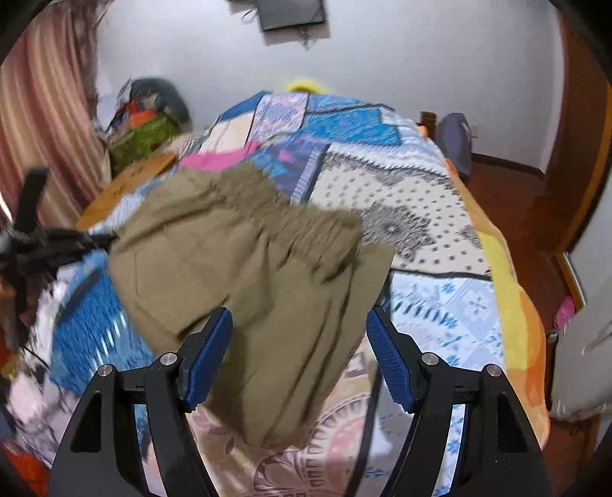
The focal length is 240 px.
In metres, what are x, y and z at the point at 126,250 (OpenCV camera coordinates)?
(-0.151, -0.003, 0.167)

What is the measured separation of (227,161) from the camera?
1.842 feet

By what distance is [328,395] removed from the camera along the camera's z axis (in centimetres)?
13.9

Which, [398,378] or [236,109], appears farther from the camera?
[236,109]

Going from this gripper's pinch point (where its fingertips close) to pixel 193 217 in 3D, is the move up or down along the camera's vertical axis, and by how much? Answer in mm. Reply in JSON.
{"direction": "up", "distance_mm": 69}

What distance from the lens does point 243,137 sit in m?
0.65

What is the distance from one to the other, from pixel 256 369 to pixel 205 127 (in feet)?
6.32

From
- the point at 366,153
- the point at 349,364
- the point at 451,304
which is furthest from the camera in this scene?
the point at 366,153

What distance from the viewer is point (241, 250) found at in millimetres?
175

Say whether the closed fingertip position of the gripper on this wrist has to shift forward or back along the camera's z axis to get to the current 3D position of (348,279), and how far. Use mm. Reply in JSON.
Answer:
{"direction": "forward", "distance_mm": 51}

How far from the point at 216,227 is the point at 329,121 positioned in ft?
1.83

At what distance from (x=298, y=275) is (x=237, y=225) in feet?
0.22

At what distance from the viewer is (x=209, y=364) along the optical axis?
0.261 ft

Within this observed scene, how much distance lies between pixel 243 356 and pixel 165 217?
5.51 inches

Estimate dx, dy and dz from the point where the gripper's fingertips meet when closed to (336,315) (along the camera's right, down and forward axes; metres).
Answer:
(0.025, 0.006, 0.030)

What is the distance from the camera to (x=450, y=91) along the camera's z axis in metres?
1.05

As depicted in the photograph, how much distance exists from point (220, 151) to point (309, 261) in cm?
60.0

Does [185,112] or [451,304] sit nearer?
[451,304]

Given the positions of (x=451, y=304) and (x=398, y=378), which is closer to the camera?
(x=398, y=378)

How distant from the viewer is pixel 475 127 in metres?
1.18

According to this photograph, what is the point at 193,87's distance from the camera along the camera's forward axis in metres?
1.31

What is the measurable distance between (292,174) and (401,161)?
0.20 meters

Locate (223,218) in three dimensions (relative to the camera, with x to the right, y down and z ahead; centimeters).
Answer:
(-6.5, -3.0, 19.5)

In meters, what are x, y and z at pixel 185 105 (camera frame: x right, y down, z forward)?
(-0.862, -1.123, 1.383)

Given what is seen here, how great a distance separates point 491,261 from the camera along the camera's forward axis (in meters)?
0.21

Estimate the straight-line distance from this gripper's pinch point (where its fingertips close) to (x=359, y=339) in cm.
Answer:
5.9

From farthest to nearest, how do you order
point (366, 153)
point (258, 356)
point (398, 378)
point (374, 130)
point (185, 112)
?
point (185, 112), point (374, 130), point (366, 153), point (258, 356), point (398, 378)
